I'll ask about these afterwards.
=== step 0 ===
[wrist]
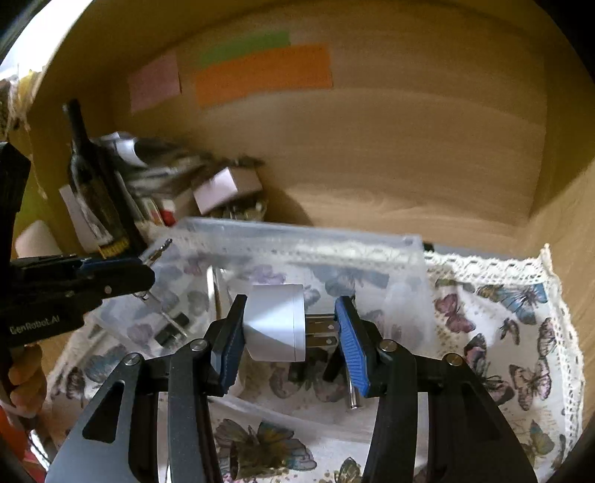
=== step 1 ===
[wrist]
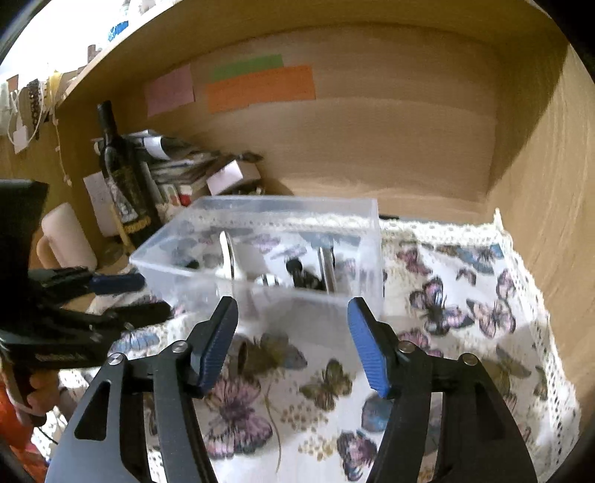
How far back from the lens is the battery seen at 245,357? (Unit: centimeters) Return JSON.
{"result_cm": 19.2}
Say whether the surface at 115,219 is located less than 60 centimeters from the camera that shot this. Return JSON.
{"result": true}
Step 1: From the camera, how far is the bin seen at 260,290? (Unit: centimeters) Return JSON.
{"result_cm": 16.8}
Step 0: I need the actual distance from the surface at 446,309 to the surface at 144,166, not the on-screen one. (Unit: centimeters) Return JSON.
{"result_cm": 41.2}
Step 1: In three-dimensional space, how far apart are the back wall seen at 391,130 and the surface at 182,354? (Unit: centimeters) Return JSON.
{"result_cm": 38.3}
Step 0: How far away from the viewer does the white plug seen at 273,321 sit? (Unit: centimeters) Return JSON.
{"result_cm": 9.9}
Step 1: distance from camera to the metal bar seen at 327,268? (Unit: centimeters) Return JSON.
{"result_cm": 26.4}
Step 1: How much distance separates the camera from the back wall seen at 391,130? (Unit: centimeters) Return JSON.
{"result_cm": 30.9}
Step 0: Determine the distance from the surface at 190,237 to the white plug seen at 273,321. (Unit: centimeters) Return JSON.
{"result_cm": 23.9}
